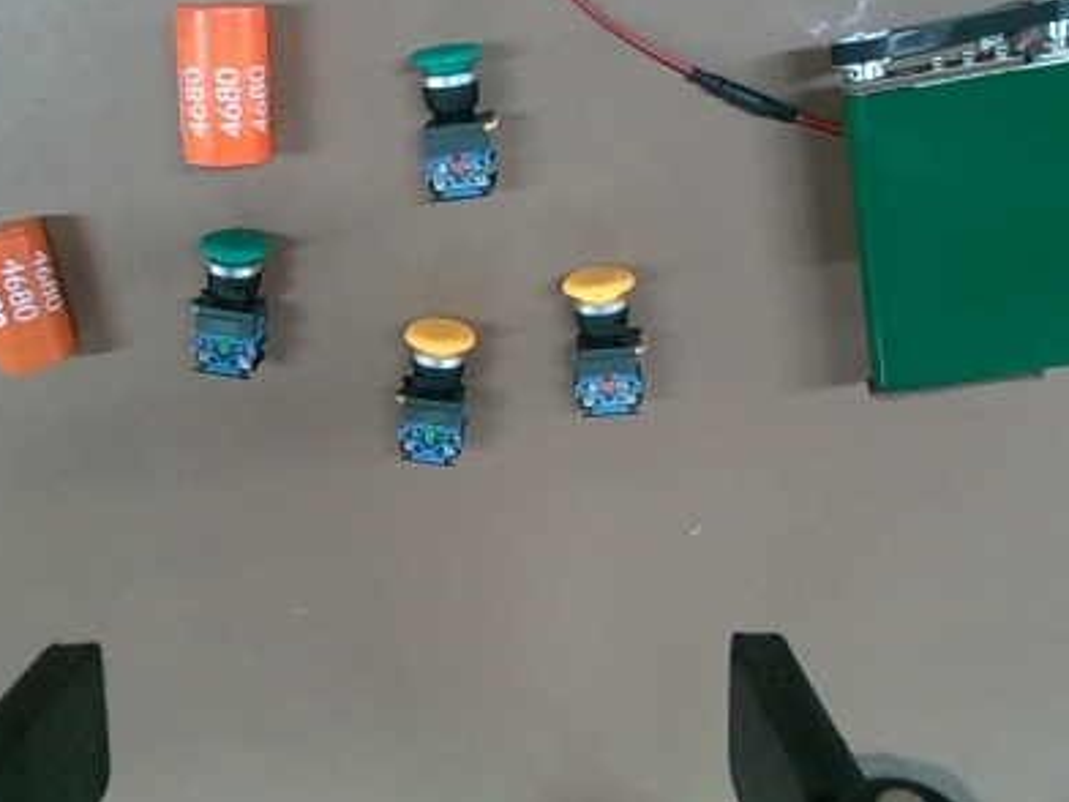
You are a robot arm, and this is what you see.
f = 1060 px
will need to grip the orange cylinder at (224, 129), how wide is it -> About 1.7 inches
how long is the orange cylinder at (224, 129) -> About 3.1 inches
